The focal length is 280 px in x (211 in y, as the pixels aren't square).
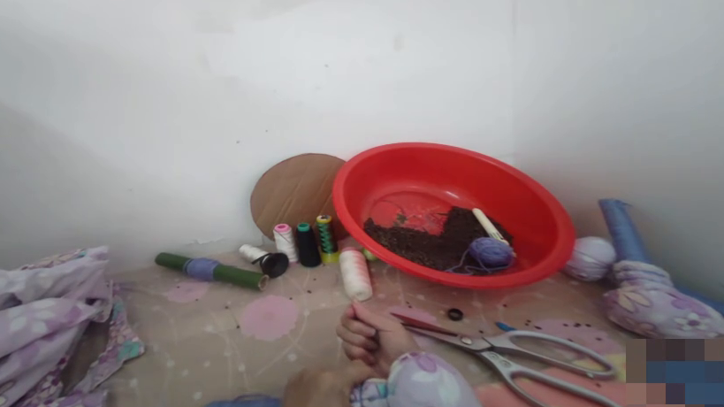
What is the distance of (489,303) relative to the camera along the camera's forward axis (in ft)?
1.741

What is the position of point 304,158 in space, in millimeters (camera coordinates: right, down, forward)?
(-122, -127, 585)

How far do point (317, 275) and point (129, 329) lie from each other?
0.341m

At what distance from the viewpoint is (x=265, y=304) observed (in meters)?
0.497

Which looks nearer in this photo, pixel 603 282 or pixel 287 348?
pixel 287 348

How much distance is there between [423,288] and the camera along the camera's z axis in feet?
1.830

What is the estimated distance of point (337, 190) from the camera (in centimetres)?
53.7

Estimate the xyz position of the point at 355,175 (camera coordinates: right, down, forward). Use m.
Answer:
(-0.013, -0.075, 0.577)

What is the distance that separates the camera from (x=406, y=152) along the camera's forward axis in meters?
0.596

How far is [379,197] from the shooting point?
0.676 metres

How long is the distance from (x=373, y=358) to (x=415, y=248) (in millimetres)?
304

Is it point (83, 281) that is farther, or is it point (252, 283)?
point (252, 283)

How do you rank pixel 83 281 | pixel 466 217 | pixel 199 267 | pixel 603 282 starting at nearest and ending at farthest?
1. pixel 83 281
2. pixel 199 267
3. pixel 603 282
4. pixel 466 217

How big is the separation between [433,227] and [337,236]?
20.3 centimetres

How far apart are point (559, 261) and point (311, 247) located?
0.390 meters

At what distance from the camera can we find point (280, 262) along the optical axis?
0.577 m

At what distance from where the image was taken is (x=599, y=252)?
0.557 m

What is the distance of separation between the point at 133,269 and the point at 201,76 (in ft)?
1.920

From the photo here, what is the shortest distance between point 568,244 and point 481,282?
6.83 inches

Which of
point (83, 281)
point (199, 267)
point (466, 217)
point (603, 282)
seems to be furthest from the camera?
point (466, 217)

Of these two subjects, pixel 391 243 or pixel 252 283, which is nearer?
pixel 252 283

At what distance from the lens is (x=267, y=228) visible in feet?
1.948

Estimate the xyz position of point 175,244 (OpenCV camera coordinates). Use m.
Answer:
(-0.416, 0.132, 0.570)
